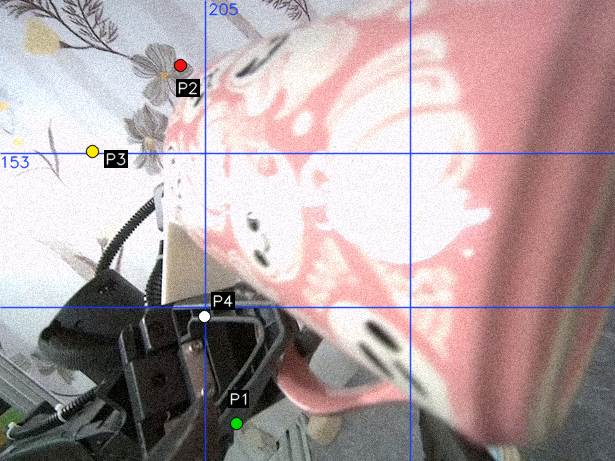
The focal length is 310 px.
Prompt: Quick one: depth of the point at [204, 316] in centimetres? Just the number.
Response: 15.6

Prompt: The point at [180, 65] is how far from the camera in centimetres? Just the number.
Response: 62.3

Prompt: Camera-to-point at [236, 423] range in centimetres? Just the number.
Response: 14.4

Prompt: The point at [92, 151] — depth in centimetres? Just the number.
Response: 61.1

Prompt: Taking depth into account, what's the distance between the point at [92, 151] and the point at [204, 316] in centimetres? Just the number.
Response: 60.7

